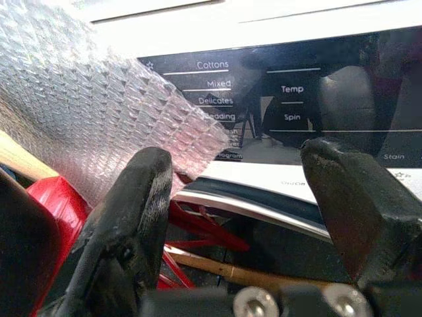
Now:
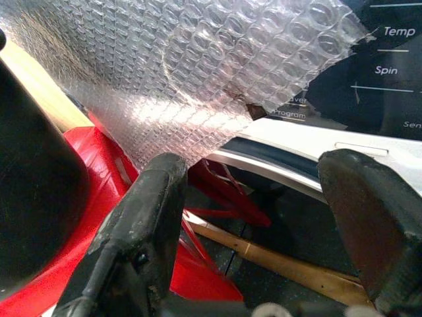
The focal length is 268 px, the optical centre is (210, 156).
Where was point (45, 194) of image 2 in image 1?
[11, 257]
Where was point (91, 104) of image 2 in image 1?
[51, 161]
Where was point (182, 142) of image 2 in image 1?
hidden
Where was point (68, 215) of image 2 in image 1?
[38, 274]
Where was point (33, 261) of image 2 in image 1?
out of view
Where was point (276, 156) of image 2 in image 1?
[234, 191]
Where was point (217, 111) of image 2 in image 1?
hidden
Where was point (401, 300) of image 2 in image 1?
on the gripper
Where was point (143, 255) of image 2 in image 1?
on the gripper
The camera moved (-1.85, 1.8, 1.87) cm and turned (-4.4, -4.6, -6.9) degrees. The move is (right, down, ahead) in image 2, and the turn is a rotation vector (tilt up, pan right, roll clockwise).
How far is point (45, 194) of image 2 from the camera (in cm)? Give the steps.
In image 1: (11, 257)
Lens distortion: small
Without the rotation = (11, 257) rotated by (4.4, 4.6, 6.9) degrees = (38, 208)
Shift in y = 208 - 194 = 14 px
Pixels from centre = 208 - 156 = 52 px
Depth = (focal length * move down - pixels from centre * move ahead) / shift = (268 * 1.8 - 52 * 1.87) / 14 = (482.4 - 97.24) / 14 = 385.16 / 14 = 27.5 cm
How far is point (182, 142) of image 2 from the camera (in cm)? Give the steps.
In image 1: hidden, so can't triangulate
Estimated depth: about 21.1 cm
